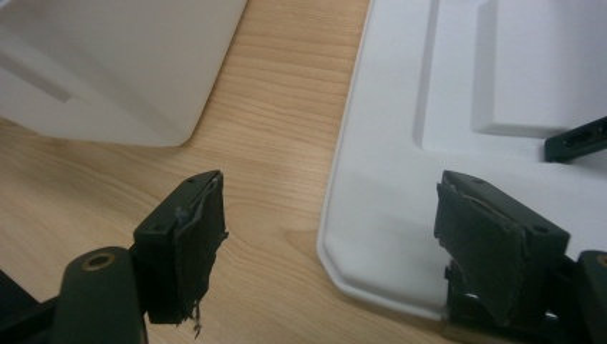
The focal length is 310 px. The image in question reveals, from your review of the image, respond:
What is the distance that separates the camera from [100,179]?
0.746 ft

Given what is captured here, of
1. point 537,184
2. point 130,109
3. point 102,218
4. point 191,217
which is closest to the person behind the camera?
point 191,217

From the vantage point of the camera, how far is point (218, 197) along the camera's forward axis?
0.09 meters

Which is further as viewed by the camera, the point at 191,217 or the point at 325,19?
the point at 325,19

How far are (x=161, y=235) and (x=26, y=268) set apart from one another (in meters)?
0.23

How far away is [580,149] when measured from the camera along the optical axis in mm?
112

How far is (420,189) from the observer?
132 millimetres

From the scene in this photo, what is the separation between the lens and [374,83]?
16.0 cm

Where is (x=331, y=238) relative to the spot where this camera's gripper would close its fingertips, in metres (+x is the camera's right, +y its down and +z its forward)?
(0.004, 0.022, 0.023)

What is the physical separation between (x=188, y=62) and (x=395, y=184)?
0.15 m

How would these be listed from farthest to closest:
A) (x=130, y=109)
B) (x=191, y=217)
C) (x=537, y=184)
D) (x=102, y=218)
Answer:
(x=102, y=218), (x=130, y=109), (x=537, y=184), (x=191, y=217)

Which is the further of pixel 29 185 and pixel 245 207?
pixel 29 185

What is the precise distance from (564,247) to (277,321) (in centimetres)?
12.8

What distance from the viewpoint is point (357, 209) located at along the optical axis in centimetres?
13.6

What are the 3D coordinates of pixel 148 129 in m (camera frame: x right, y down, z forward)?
(-0.093, -0.025, 0.187)

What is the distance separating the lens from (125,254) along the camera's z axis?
66 millimetres

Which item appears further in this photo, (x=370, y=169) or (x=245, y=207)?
(x=245, y=207)

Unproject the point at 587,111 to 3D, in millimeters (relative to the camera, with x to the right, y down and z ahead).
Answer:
(114, -24, 124)

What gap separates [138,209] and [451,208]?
194mm

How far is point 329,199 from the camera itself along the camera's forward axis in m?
0.14

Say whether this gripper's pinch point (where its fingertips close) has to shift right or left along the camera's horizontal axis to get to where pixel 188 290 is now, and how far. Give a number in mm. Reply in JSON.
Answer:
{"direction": "left", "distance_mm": 35}

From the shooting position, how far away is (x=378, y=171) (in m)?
0.14

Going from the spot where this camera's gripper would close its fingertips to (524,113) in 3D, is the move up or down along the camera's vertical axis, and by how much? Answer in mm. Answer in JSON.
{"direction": "up", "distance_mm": 31}

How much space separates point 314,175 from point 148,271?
122mm

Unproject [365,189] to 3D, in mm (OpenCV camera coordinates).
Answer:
(28, 8, 139)

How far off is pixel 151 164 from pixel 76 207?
0.07 metres

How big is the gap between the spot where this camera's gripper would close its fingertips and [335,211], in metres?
0.03
